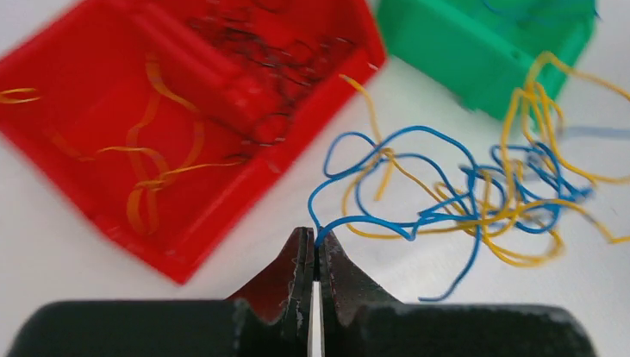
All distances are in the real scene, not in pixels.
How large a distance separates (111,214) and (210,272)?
86 millimetres

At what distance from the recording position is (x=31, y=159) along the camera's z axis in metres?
0.219

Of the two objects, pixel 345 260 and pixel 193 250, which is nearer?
pixel 345 260

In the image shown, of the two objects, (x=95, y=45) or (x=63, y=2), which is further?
(x=63, y=2)

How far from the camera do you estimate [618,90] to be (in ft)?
1.139

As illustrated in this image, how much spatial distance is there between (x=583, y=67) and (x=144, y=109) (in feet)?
1.333

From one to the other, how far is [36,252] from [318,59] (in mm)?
268

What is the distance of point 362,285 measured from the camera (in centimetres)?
8.5

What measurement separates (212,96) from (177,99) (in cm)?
6.2

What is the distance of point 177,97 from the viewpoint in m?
0.296

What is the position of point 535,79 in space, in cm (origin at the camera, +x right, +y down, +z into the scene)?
(16.3, -7.3, 27.5)

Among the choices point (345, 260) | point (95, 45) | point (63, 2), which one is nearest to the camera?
point (345, 260)

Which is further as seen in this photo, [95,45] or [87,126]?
[87,126]

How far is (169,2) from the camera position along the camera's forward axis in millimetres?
305

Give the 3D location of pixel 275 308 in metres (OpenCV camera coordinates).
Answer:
(-0.007, 0.025, 0.070)

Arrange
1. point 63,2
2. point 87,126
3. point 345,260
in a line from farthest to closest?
1. point 63,2
2. point 87,126
3. point 345,260

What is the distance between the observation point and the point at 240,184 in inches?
10.11

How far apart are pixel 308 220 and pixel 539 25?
0.920 ft

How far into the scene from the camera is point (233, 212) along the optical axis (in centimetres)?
25.8

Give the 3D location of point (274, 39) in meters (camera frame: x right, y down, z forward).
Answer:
(-0.036, -0.123, 0.336)

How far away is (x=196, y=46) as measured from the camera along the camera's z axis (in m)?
0.247

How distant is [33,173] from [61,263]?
0.255 ft

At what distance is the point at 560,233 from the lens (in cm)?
30.3
